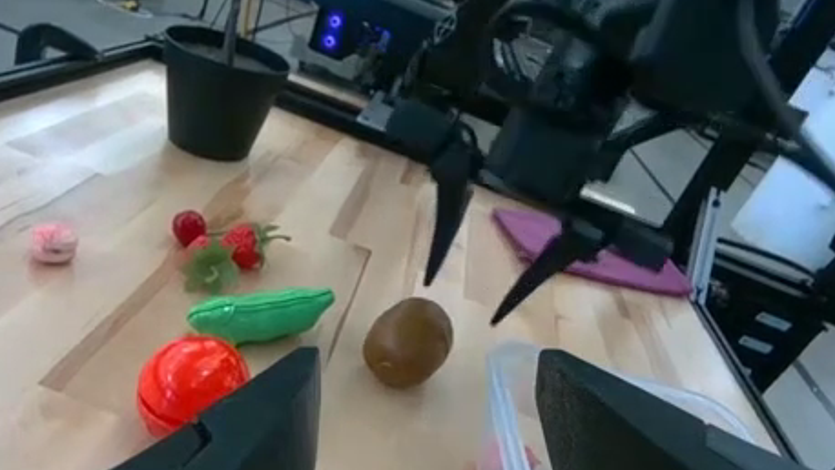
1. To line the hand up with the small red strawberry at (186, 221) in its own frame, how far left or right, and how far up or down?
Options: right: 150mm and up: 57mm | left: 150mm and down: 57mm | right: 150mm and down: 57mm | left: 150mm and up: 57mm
left: 150mm and down: 57mm
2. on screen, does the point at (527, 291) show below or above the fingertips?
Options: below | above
above
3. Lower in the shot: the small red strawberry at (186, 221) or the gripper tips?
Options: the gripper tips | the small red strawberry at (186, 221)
the gripper tips
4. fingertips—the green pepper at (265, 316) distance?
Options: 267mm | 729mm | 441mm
267mm
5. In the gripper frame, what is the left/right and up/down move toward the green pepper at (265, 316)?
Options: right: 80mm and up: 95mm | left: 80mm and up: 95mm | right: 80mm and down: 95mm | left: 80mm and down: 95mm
left: 80mm and down: 95mm
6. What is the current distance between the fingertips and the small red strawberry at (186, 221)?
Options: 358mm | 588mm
358mm
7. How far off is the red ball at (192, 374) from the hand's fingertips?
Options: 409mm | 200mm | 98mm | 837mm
200mm
